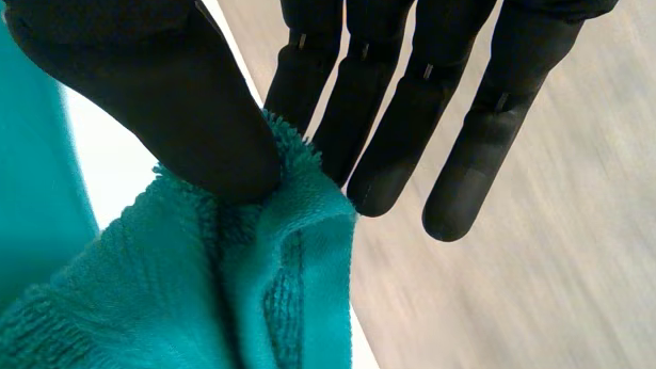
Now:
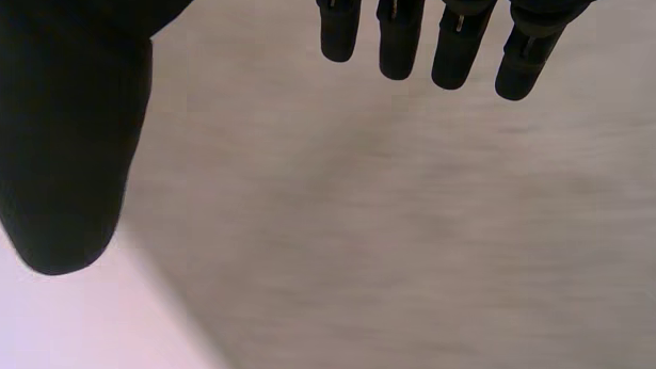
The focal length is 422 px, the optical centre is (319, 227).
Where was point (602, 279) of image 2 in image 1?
out of view
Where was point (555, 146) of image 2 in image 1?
out of view
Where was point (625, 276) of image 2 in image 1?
out of view
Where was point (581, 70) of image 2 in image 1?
out of view
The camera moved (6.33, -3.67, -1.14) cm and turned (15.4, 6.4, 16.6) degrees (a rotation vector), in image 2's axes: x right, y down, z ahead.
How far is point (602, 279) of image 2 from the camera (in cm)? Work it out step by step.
In image 1: out of view, so can't triangulate
Depth ≈ 53.5 cm
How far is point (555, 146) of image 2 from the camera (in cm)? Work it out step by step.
In image 1: out of view, so can't triangulate
Depth ≈ 58.6 cm
